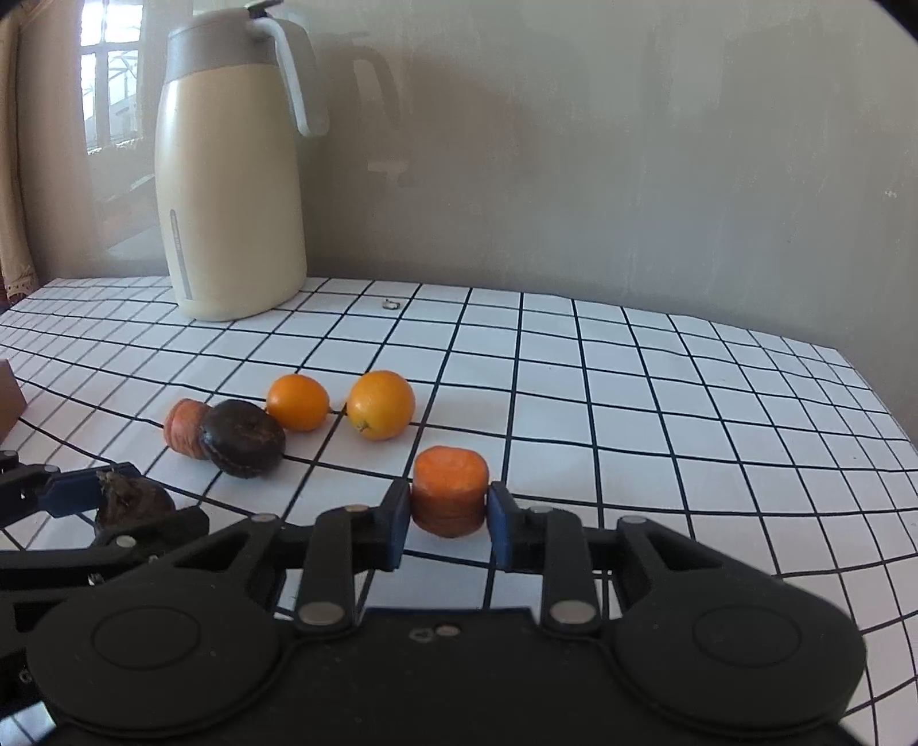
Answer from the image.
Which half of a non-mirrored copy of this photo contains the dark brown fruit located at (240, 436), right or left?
Left.
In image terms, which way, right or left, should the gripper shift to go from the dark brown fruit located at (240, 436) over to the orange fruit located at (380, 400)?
Right.
